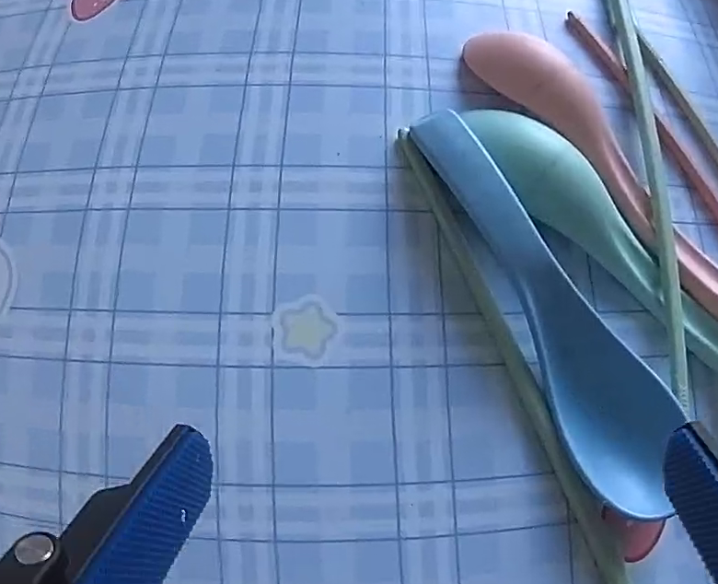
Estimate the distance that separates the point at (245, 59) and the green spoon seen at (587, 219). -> Somewhere around 14 cm.
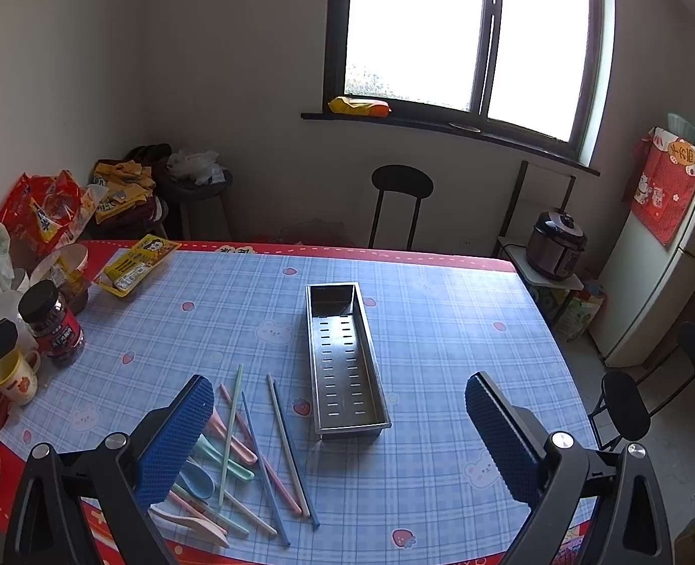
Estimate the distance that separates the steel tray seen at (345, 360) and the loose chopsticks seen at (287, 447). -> Somewhere around 17 cm.
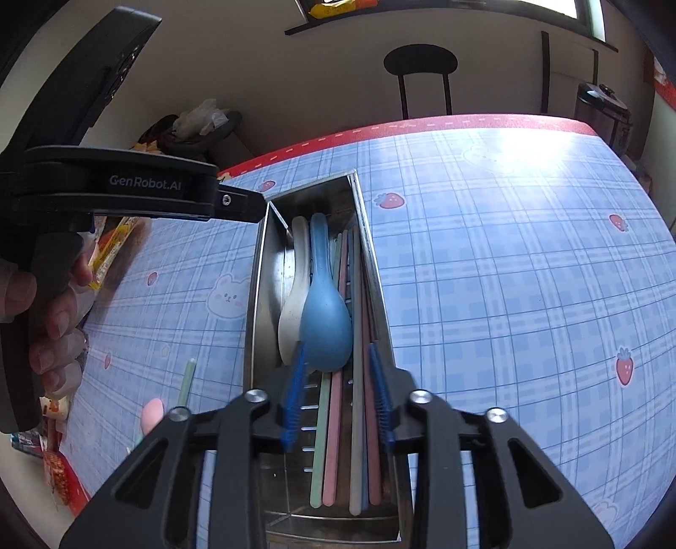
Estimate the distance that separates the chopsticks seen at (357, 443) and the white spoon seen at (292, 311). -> Somewhere around 11 cm.
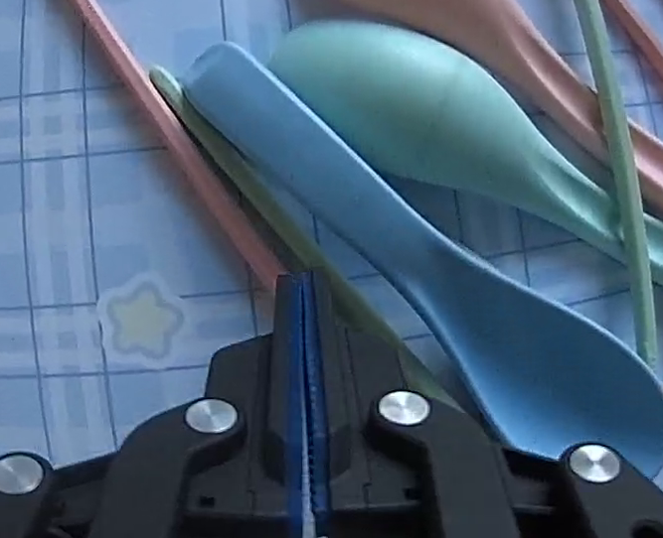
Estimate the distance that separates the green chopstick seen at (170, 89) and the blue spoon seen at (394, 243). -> Somewhere around 6 cm.
